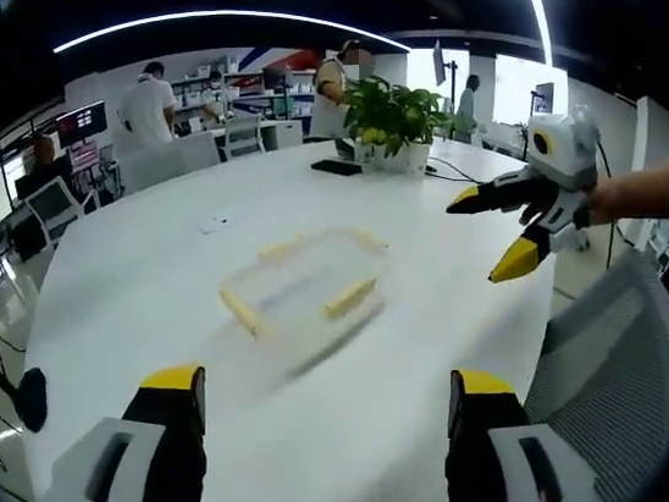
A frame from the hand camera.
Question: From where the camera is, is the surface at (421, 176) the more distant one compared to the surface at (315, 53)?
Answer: no

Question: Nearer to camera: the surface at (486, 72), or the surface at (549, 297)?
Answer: the surface at (549, 297)

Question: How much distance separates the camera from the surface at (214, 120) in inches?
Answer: 152.1 inches

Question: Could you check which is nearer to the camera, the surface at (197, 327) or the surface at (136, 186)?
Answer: the surface at (197, 327)

